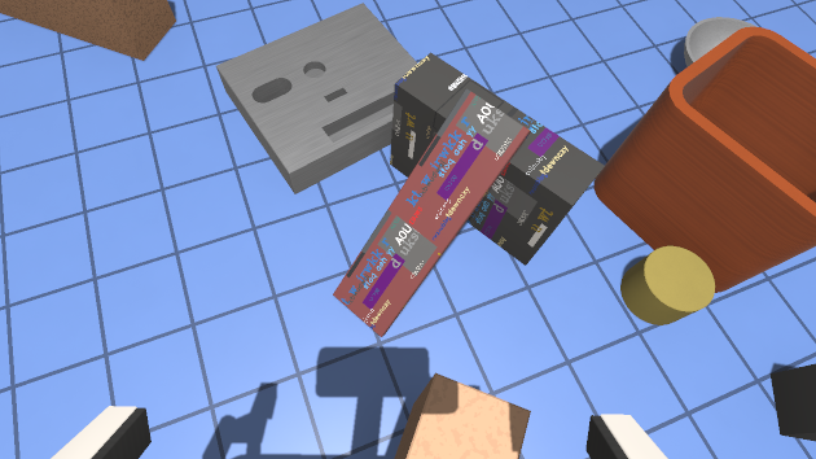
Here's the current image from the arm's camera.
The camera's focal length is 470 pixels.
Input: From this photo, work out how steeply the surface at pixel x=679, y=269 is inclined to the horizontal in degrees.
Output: 0
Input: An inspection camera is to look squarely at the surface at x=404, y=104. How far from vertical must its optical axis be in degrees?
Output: 90
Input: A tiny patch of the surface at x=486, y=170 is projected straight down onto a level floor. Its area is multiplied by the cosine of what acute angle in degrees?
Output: 40
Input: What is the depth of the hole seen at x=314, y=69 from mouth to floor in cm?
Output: 0.8
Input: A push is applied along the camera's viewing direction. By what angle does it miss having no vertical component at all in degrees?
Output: 63
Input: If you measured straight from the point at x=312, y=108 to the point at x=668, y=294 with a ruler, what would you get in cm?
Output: 27.5
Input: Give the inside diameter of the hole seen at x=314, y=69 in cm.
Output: 1.7
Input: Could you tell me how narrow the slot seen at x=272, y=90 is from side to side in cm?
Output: 1.7
